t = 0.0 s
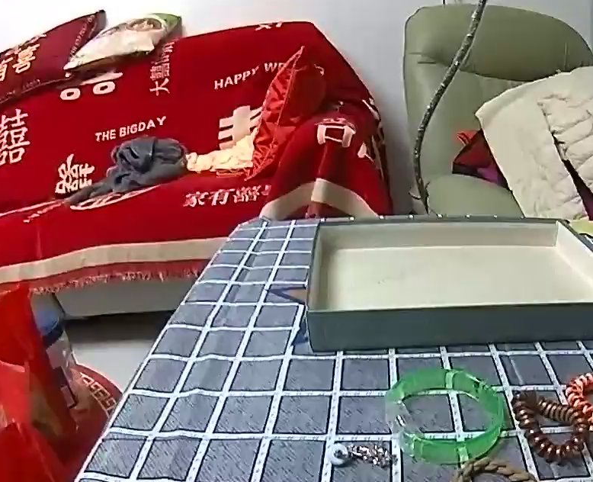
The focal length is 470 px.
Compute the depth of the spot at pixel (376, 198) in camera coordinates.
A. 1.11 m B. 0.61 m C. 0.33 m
A

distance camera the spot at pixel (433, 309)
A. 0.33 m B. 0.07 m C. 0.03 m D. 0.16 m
A

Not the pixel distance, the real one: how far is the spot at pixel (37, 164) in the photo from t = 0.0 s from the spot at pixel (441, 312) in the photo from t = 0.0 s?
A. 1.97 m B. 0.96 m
A

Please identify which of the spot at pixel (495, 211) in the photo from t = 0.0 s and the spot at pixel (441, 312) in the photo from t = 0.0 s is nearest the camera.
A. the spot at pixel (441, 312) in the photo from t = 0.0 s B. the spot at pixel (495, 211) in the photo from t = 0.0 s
A

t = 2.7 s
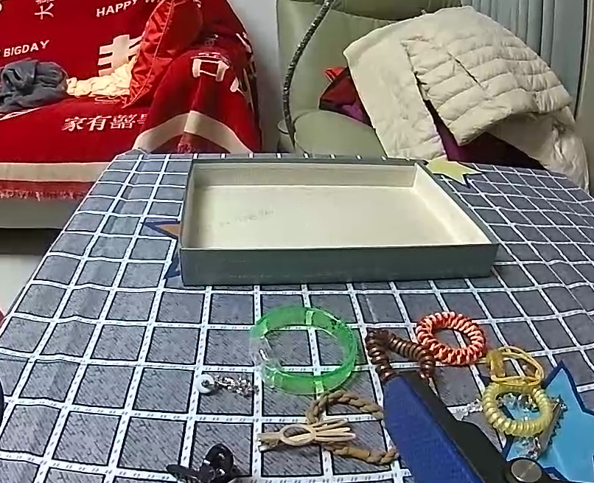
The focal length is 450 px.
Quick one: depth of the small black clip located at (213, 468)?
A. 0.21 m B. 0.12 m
A

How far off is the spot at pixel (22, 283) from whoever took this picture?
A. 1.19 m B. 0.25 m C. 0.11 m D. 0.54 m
A

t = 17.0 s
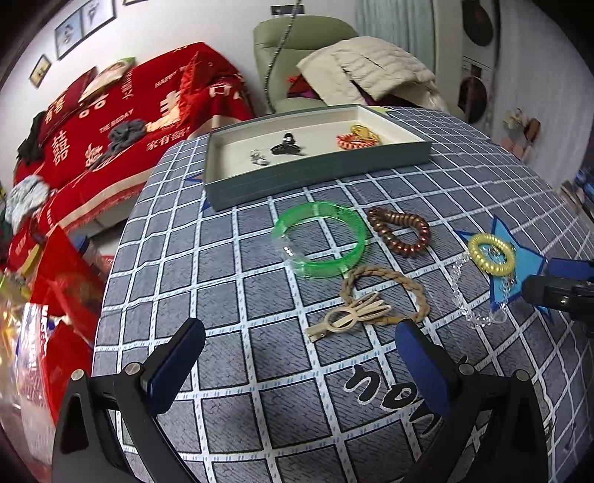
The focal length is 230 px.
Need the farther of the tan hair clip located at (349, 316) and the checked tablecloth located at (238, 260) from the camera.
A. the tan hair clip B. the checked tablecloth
B

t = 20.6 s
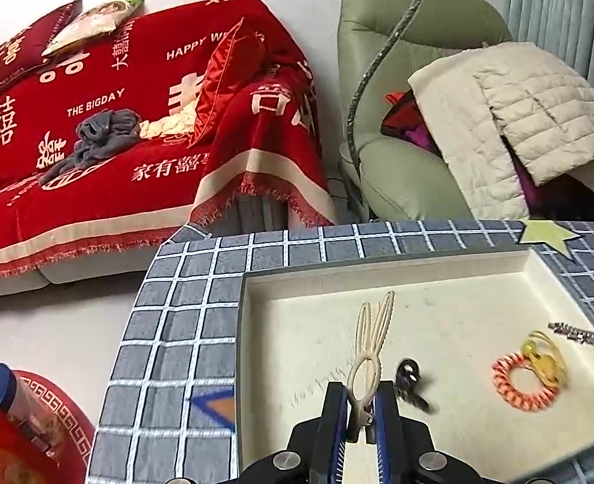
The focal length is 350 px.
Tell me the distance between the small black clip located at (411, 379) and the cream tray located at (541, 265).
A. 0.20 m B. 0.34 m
A

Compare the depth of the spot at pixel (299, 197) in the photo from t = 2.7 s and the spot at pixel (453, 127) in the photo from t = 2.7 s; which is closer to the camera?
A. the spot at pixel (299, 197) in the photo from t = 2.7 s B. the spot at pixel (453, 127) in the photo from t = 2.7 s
A

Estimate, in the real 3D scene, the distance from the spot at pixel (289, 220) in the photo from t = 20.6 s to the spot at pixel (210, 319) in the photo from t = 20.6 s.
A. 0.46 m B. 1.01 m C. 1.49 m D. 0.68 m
D

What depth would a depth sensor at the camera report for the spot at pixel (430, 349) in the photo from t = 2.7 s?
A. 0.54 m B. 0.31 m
B

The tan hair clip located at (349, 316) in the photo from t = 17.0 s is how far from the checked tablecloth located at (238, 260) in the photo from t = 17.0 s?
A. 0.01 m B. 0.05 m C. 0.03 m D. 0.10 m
D

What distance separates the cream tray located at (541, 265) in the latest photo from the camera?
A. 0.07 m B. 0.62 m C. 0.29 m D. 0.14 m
C

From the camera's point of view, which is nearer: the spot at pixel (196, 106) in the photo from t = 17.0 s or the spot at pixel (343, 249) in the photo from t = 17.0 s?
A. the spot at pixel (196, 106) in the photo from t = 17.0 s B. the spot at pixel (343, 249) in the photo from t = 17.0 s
B

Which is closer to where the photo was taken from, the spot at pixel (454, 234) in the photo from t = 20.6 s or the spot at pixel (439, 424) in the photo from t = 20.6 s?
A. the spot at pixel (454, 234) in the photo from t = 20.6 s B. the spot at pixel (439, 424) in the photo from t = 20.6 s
B

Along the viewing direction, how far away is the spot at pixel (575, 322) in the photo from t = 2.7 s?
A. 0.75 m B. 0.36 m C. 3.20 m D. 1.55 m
B

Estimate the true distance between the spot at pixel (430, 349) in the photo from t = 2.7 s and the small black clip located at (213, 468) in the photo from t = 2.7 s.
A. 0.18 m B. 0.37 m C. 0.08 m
A

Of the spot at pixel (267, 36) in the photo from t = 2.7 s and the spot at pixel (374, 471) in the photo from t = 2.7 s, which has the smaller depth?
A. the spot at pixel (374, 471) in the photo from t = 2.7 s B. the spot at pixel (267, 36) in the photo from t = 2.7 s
A

